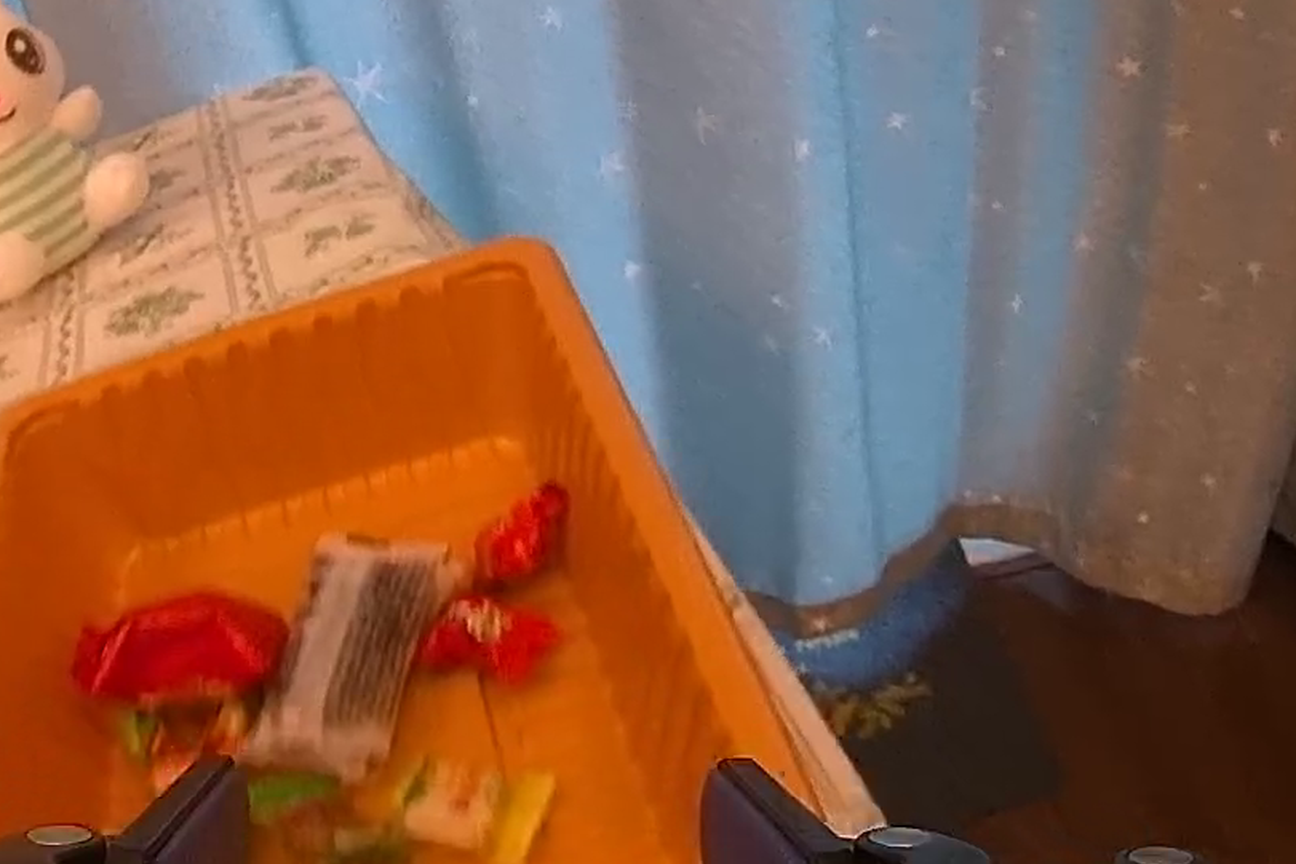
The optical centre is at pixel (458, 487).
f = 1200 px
Express the location of the red candy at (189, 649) relative to the camera as a 3D vector in m, with the axes being x right, y down, z forward.
-0.087, 0.047, 0.362
